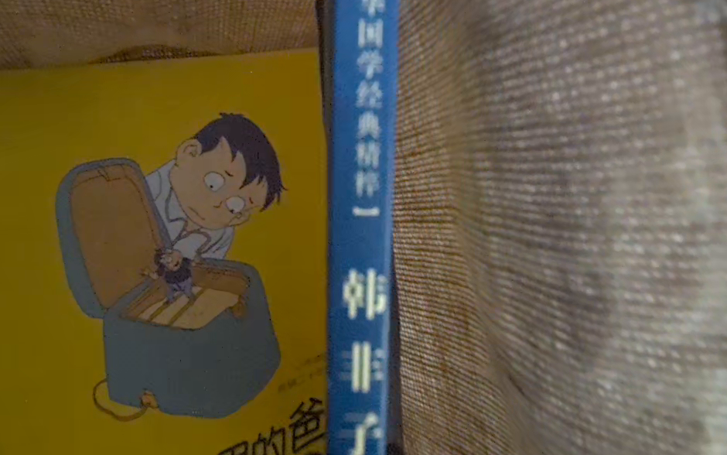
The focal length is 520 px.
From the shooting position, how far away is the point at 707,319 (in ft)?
0.28

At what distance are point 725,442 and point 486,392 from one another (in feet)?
0.22

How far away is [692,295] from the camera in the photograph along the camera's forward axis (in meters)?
0.09

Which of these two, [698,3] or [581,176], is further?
[581,176]

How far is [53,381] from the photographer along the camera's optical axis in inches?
7.23

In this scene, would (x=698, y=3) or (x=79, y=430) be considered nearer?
(x=698, y=3)

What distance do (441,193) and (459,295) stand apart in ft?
0.09

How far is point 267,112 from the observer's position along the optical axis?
0.20m

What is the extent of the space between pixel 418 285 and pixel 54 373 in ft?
0.42

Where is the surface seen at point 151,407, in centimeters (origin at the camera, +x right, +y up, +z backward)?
(-7.7, -6.0, -19.2)

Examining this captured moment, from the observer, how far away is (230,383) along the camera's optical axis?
0.658 feet

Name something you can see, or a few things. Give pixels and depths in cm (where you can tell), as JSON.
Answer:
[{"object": "navy book", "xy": [361, 101]}, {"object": "yellow cartoon book", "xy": [138, 262], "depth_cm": 19.1}]

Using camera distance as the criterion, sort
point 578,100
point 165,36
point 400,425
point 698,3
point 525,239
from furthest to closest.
point 400,425
point 165,36
point 525,239
point 578,100
point 698,3

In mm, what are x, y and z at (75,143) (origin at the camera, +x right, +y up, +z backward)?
(-105, 29, -185)

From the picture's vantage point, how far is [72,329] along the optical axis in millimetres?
185

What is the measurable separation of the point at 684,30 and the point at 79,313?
19.3 cm

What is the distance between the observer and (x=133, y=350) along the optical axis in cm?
19.1

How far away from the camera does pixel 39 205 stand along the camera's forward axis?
0.596ft
